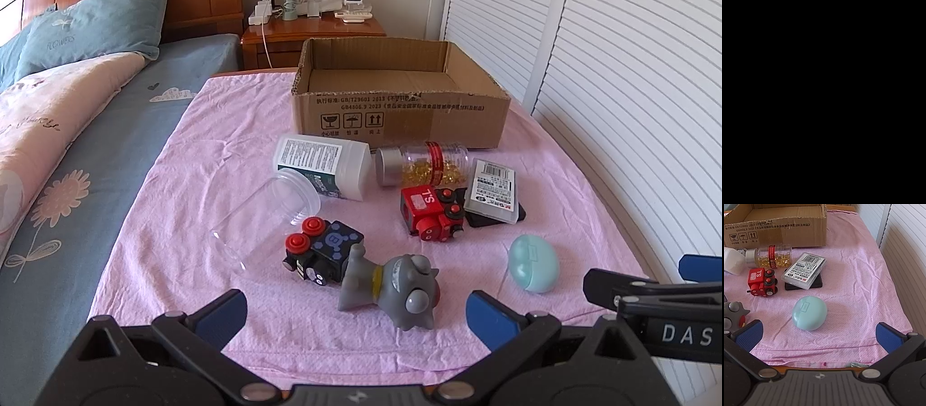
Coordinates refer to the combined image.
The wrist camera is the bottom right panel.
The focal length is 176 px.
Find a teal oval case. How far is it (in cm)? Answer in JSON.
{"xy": [809, 313], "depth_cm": 25.4}
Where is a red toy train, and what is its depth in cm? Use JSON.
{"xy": [762, 282], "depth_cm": 29.0}
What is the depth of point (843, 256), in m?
0.39
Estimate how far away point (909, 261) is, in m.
0.57
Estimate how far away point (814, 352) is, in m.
0.23
